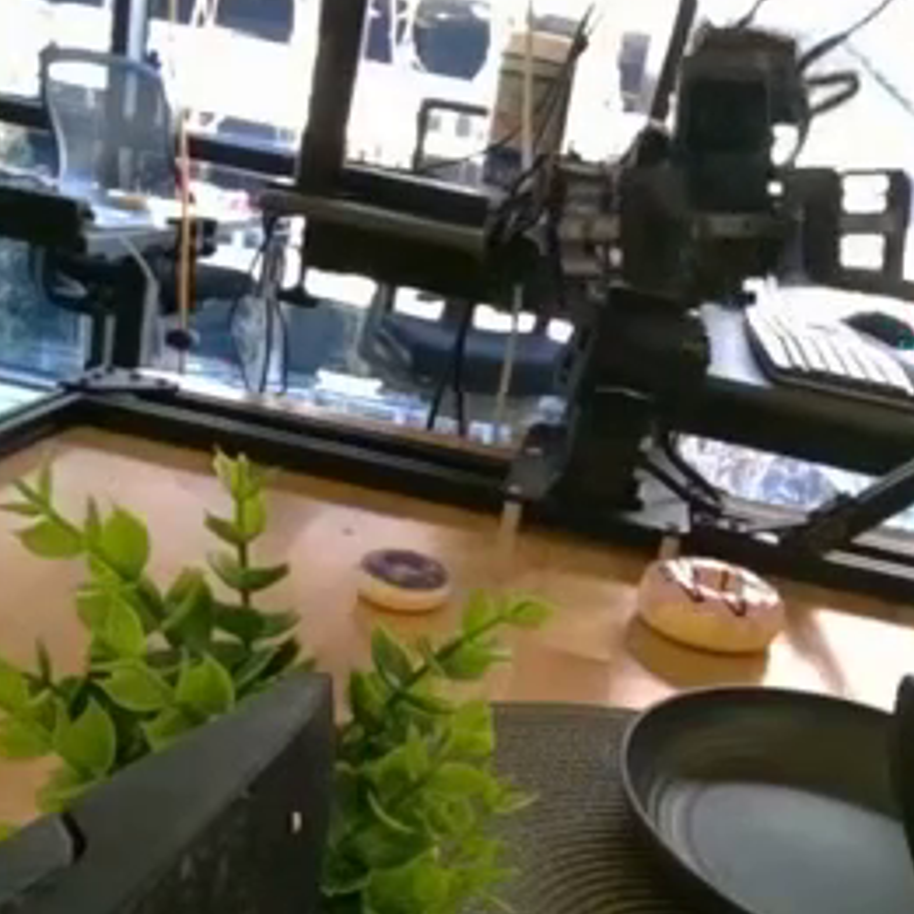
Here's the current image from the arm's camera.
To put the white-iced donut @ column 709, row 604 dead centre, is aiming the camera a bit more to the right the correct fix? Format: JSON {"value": "yes"}
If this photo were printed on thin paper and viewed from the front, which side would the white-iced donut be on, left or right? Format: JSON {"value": "right"}
